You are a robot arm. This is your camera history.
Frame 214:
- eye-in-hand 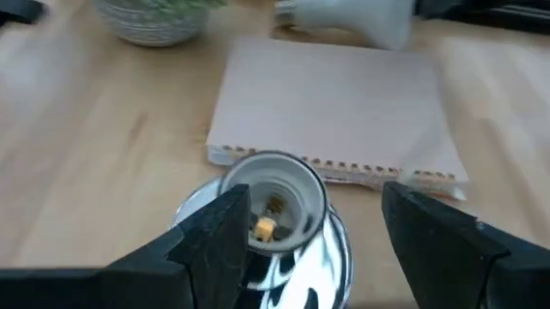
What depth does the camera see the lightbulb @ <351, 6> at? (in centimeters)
about 26.9 cm
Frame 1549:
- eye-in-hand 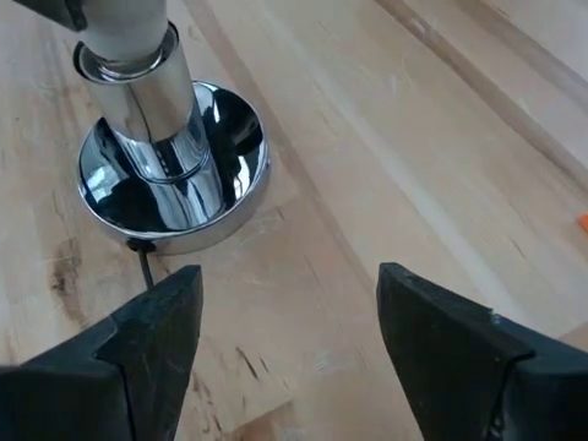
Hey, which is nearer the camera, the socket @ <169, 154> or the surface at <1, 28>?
the socket @ <169, 154>
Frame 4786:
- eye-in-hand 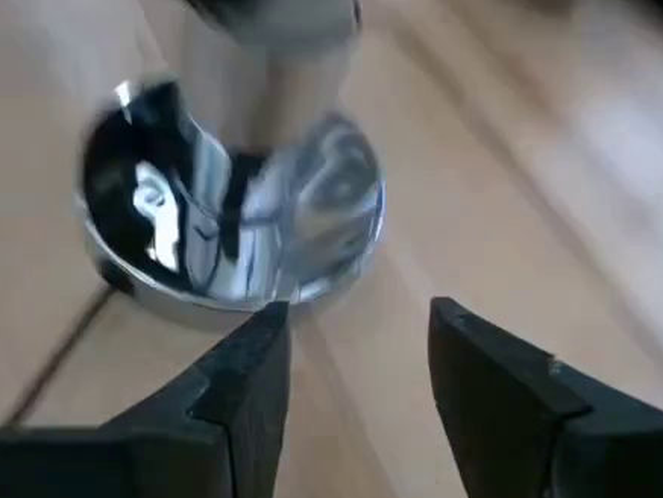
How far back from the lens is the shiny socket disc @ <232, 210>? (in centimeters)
about 14.3 cm
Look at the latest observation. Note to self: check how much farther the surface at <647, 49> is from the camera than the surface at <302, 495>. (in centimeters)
about 17.6 cm
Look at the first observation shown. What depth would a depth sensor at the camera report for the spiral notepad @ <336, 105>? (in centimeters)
about 24.3 cm
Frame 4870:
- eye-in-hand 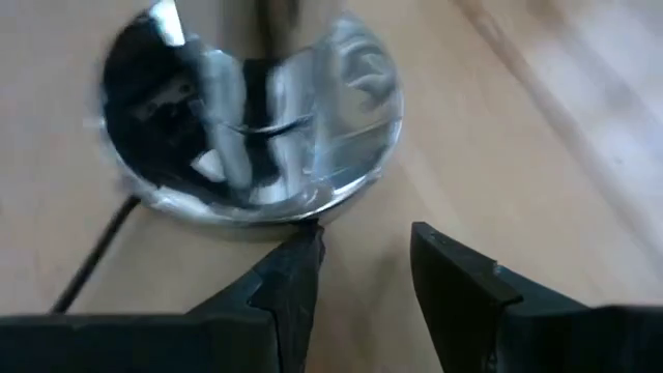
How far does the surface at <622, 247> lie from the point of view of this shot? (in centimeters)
about 12.2 cm
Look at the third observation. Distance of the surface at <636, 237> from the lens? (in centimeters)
about 21.4 cm
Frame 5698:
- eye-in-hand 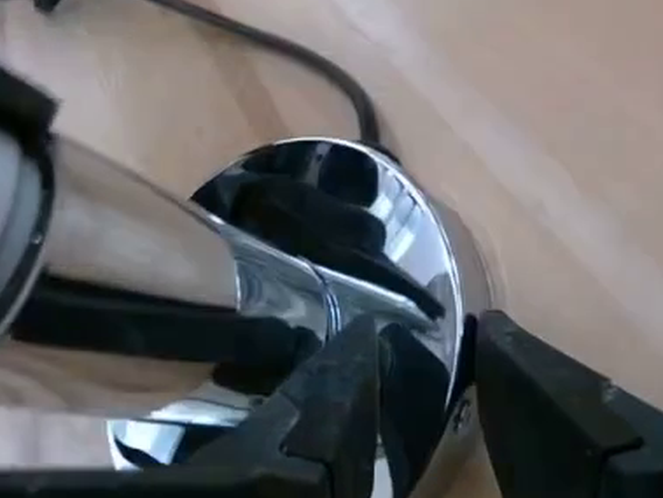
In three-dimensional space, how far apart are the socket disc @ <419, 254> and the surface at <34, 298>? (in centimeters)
about 6.8 cm
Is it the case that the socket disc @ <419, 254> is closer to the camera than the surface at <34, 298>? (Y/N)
N
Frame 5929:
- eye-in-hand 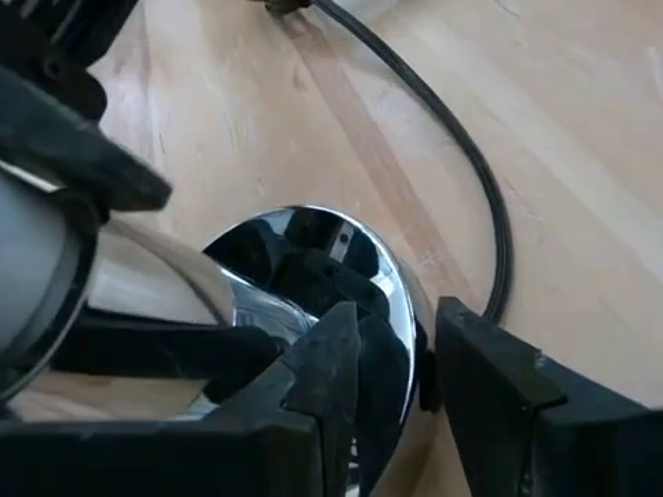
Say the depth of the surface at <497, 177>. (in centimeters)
about 11.5 cm
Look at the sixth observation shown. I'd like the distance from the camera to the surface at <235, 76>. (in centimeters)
about 20.6 cm
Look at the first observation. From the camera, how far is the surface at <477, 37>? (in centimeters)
about 34.4 cm
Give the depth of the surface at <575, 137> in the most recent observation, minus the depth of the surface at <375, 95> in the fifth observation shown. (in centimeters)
-3.9 cm
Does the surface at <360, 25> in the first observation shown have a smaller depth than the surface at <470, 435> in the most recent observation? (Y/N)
N
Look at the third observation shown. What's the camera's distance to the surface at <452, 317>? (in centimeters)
about 9.6 cm
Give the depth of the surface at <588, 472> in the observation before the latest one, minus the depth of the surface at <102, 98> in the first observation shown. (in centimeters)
-15.7 cm
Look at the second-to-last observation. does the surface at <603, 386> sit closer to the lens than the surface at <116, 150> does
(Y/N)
Y
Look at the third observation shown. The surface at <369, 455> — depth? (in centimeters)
about 13.8 cm
